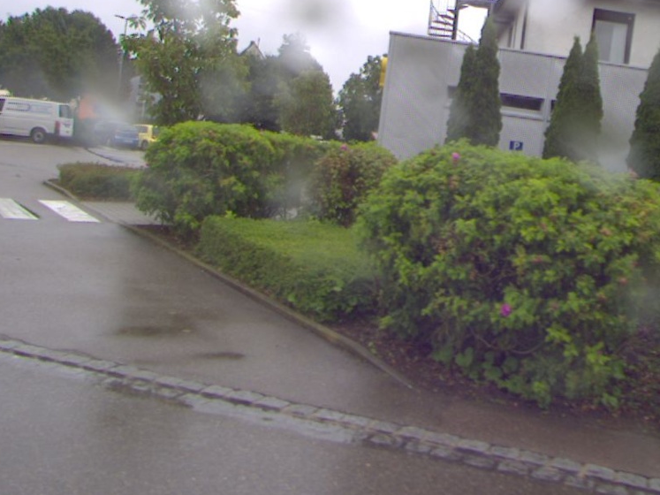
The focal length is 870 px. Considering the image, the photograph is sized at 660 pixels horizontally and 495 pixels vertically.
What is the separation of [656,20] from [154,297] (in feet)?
66.3

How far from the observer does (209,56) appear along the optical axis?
1694 centimetres

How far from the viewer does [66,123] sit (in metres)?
42.5

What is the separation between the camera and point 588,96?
54.9 feet

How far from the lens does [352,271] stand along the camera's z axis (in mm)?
7970

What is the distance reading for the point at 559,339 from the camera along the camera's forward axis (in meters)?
5.64

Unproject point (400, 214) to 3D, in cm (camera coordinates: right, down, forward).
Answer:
(55, -25, 676)

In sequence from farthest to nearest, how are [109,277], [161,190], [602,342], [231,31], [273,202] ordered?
[231,31], [161,190], [273,202], [109,277], [602,342]

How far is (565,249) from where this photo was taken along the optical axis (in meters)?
5.67

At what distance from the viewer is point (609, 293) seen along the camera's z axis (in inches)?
217

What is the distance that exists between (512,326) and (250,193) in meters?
5.56

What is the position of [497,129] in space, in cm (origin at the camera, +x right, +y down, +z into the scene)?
(330, -221, 1673)

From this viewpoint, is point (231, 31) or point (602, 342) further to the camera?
point (231, 31)

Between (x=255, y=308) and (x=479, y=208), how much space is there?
8.76 ft

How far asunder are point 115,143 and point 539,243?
4506 cm

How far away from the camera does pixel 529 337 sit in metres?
6.19

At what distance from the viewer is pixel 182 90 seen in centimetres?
1724

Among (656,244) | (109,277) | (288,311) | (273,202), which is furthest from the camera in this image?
(273,202)

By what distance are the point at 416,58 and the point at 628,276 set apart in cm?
1484

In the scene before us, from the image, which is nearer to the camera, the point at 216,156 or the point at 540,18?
the point at 216,156

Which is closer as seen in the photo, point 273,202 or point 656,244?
point 656,244

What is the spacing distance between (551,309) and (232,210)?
593cm

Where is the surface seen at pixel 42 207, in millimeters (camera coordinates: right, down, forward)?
(-4182, -598, 13625)
